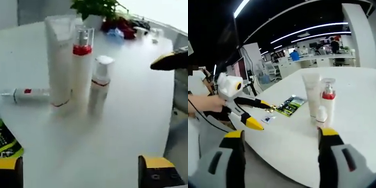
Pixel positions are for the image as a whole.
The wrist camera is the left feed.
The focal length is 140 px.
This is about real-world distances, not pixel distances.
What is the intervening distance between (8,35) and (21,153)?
82.8 centimetres

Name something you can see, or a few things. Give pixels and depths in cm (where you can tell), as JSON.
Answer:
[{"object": "potted plant", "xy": [97, 0], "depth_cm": 81.4}, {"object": "red-collared pump bottle", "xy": [81, 68], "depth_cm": 25.5}, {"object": "short clear-capped bottle", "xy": [98, 84]}, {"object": "tall white tube", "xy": [59, 58], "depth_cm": 20.2}, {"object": "small white tube", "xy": [24, 94], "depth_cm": 27.3}]

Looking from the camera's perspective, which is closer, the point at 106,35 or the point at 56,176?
the point at 56,176

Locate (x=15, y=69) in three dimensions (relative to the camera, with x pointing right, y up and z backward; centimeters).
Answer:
(-24.9, 8.0, -39.5)

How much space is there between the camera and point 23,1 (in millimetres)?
2473

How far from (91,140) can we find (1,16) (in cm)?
283.1

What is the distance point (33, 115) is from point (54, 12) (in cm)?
284.4

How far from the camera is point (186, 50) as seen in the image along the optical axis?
19.4cm

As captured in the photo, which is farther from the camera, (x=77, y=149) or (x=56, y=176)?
(x=77, y=149)

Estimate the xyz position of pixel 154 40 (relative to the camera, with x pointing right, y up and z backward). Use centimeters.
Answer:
(51.8, 44.1, -105.6)

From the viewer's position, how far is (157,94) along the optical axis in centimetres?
40.4

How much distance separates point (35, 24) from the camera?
1055mm

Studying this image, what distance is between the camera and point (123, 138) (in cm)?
25.6

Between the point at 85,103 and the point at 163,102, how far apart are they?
22.6 cm

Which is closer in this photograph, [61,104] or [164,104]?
[61,104]

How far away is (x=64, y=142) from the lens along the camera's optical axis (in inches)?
9.05

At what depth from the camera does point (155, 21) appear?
1.814 metres

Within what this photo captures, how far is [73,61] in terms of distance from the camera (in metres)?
0.241
